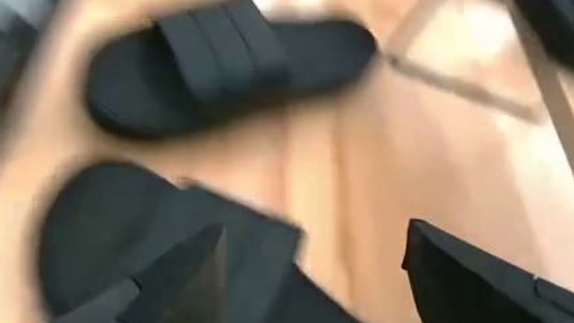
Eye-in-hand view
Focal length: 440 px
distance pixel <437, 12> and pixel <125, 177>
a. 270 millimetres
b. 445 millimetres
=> b. 445 millimetres
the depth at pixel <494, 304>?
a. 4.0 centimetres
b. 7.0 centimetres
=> b. 7.0 centimetres
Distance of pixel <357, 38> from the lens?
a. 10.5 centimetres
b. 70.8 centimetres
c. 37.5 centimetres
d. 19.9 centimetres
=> c. 37.5 centimetres
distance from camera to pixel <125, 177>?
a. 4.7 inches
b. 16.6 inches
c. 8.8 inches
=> c. 8.8 inches
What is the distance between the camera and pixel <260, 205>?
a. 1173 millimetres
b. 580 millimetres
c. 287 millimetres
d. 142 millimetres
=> c. 287 millimetres
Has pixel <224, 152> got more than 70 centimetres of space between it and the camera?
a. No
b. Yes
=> a. No
